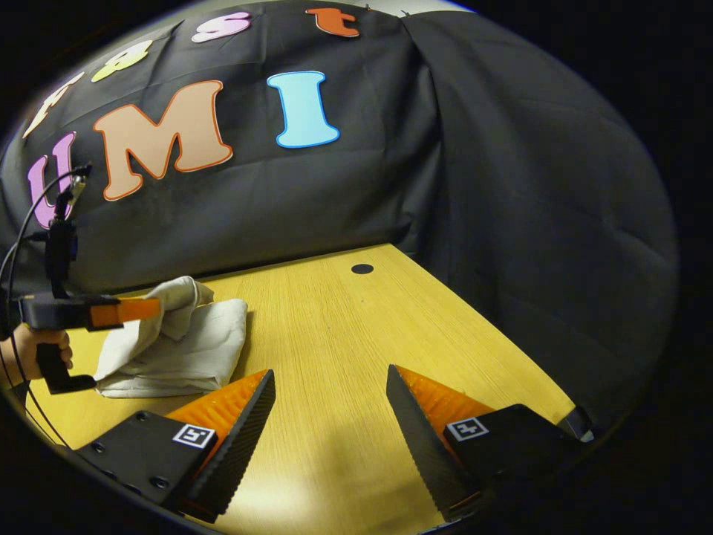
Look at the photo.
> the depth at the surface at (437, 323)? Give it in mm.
377 mm
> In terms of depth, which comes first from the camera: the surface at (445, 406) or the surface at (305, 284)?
The surface at (445, 406)
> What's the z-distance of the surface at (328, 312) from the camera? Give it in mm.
437 mm
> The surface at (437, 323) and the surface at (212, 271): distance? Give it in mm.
614 mm
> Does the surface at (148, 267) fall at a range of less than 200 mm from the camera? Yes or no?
No
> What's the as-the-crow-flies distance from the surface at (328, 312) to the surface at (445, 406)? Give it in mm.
358 mm
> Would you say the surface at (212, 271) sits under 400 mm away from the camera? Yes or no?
No
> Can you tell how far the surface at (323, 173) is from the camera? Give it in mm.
571 mm
